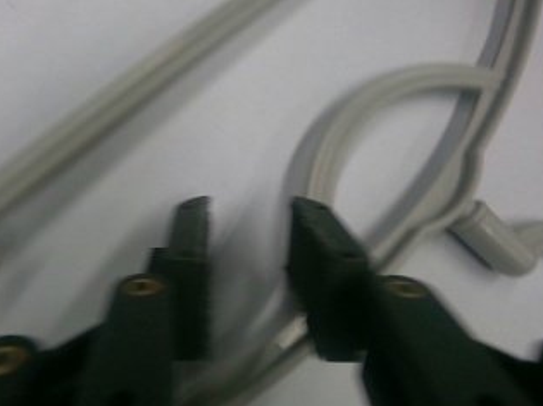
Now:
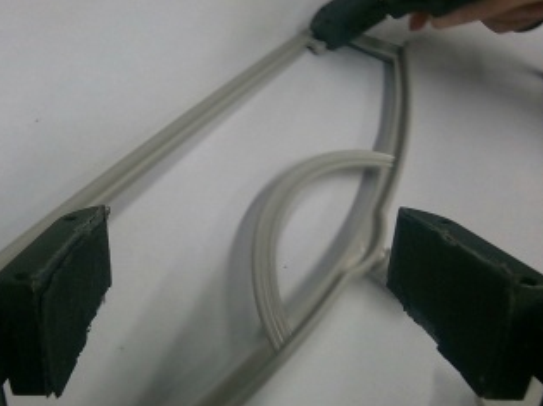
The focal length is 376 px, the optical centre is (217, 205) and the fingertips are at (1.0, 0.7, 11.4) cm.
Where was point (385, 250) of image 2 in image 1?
[474, 201]
